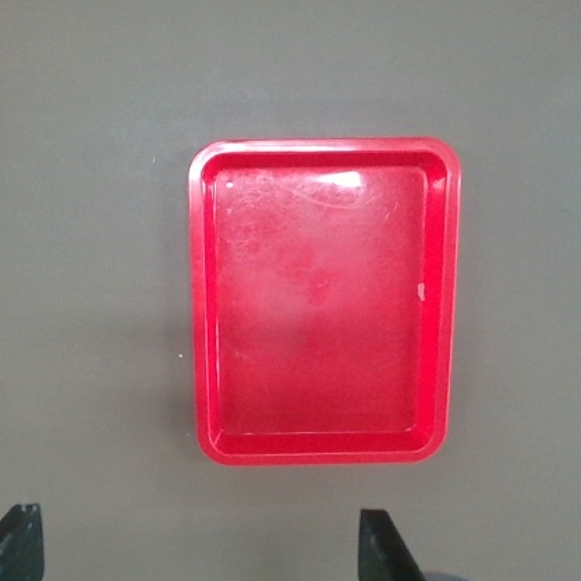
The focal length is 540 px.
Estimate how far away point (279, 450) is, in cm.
57.5
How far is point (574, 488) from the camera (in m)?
0.607
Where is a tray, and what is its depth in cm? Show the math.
Position in the image: (323, 238)
Endpoints: (323, 141), (330, 462)
Span in pixels = sqrt((330 - 323)^2 + (462 - 141)^2) = 321 px
Real span: about 32.9 cm
Depth = focal length * real span / span in pixels = 540 * 32.9 / 321 = 55.3 cm
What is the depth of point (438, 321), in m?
0.550
